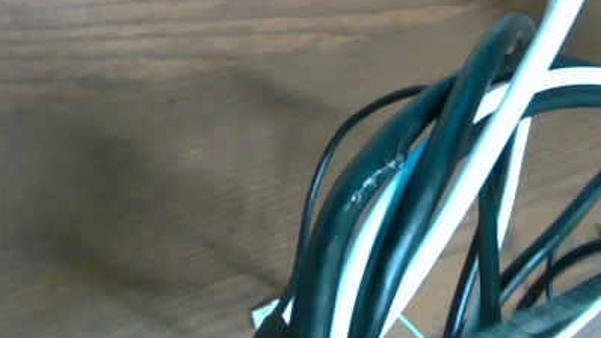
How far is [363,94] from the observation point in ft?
1.158

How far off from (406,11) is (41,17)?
0.270 metres

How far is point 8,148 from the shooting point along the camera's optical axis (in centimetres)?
26.0

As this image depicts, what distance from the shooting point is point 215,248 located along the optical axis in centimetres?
27.4

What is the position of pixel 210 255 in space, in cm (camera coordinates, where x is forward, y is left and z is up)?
(27.1, 4.9, -4.8)

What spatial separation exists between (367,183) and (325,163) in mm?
235

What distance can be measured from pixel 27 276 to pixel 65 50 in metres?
0.134

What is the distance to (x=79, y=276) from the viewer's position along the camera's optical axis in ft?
0.808

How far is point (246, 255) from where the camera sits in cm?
27.8

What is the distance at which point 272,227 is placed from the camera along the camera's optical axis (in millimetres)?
290

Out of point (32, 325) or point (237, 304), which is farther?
point (237, 304)

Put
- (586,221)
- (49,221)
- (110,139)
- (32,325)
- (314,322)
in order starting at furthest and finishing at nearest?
(586,221) → (110,139) → (49,221) → (32,325) → (314,322)

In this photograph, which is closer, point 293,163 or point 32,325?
point 32,325

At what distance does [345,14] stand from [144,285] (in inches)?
9.77

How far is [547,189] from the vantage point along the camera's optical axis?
0.375 metres

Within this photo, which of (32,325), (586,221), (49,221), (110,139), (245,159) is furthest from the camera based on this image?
(586,221)

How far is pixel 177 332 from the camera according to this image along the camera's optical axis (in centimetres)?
25.0

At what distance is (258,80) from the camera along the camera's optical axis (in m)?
0.329

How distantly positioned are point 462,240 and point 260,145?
0.151 metres

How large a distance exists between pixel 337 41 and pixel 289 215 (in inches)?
5.72

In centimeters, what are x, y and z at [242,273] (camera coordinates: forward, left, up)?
(27.3, 3.2, -5.8)

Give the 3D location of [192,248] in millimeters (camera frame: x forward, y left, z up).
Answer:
(270, 59, -43)

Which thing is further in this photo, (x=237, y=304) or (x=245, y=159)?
(x=245, y=159)
